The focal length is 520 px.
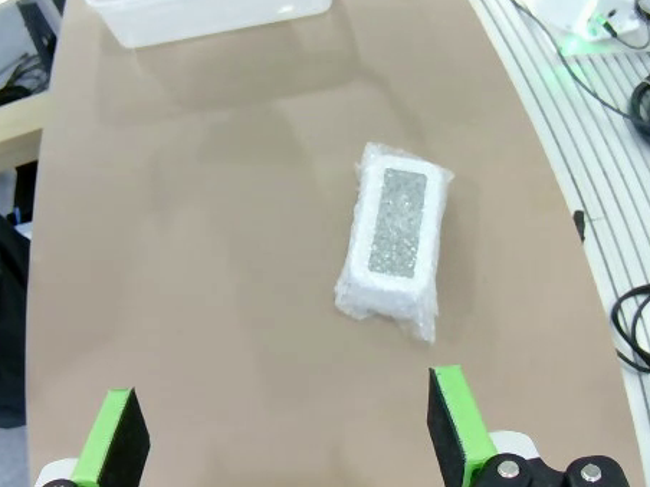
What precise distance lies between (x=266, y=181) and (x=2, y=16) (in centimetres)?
240.3

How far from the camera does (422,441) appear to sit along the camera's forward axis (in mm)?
441

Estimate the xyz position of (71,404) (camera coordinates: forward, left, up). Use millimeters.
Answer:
(456, 247, -160)

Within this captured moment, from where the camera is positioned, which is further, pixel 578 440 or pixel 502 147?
pixel 502 147

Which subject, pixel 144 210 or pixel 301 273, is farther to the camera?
pixel 144 210

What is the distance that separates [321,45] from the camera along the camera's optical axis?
0.636 metres

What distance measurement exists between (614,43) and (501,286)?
615mm

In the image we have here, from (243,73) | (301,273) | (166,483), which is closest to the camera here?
(166,483)

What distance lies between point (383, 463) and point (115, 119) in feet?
1.622

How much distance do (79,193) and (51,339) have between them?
175 millimetres

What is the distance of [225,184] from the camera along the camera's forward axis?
554 mm

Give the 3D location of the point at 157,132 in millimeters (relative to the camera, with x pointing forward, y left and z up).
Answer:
(587, 196, 132)

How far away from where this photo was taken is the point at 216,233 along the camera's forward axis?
1.739 ft

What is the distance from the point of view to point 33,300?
50.1cm

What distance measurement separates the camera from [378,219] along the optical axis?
0.471 meters

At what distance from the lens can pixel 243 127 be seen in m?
0.586

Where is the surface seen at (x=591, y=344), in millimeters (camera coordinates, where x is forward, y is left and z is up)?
(472, -268, -99)

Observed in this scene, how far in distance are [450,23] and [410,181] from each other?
302mm

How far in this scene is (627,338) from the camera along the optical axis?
58.7 cm

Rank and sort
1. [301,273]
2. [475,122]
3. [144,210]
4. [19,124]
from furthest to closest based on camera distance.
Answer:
[19,124] > [475,122] > [144,210] > [301,273]

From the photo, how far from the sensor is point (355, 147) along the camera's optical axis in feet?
1.867

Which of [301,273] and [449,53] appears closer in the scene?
[301,273]

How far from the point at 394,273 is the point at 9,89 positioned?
198.9cm
